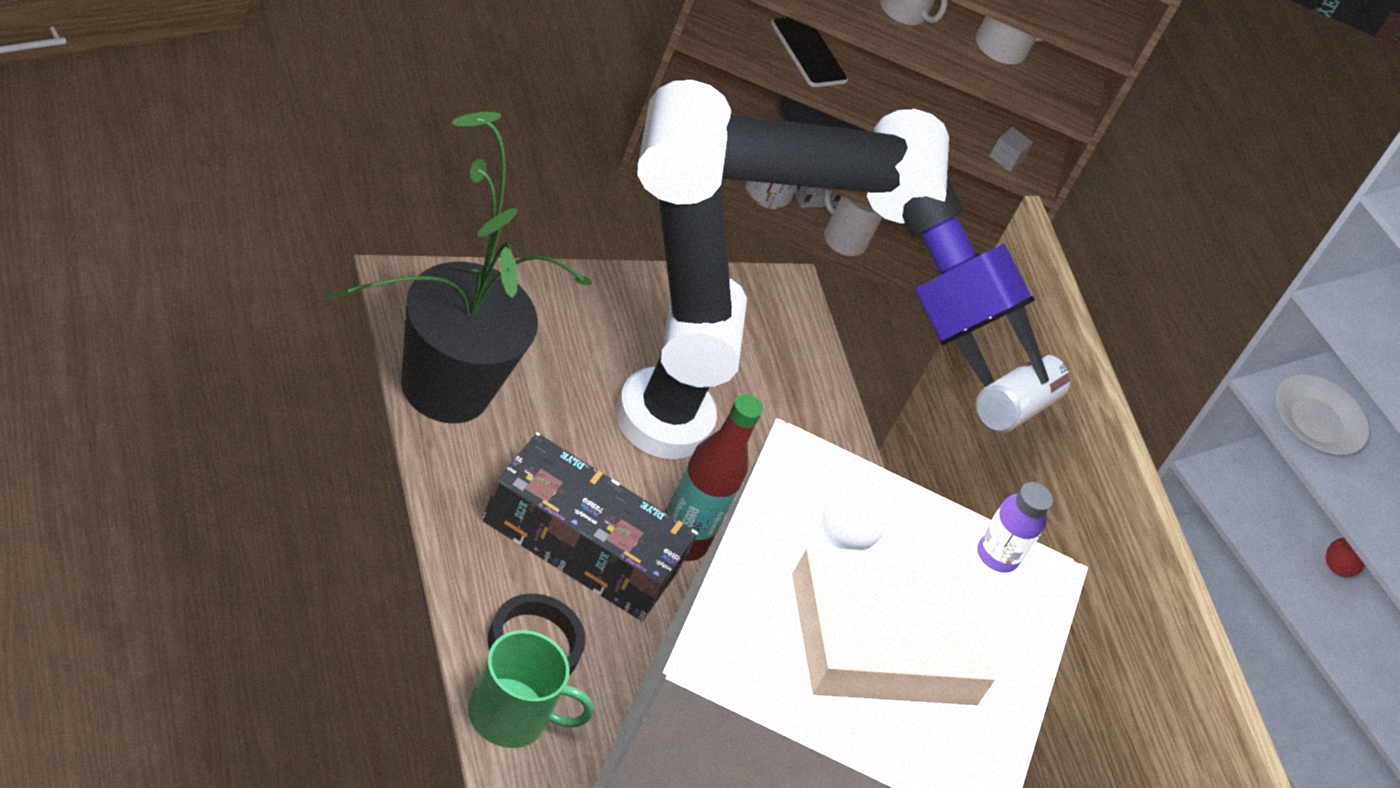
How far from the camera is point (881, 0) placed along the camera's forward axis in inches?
160.54

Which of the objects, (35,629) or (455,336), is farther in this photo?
(35,629)

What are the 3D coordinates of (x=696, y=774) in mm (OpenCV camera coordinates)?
(-3, 323, 2134)

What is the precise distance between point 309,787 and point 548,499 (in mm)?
972

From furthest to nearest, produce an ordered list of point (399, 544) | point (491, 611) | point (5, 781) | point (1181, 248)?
point (1181, 248) > point (399, 544) > point (5, 781) > point (491, 611)

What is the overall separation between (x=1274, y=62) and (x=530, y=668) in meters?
3.086

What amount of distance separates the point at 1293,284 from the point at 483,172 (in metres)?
1.593

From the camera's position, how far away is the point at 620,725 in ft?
8.311

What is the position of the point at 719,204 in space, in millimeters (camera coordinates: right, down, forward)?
(20, -191, 2543)

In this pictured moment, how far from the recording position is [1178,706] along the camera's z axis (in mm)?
2747

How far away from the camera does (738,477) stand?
8.518 ft

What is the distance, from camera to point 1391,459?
12.533 feet

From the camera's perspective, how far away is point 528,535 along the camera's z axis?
8.604 ft

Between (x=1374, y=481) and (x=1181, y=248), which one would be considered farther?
(x=1181, y=248)

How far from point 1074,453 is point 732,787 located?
95.5cm

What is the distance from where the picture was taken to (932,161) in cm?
267.0

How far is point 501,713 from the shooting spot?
243.7 centimetres
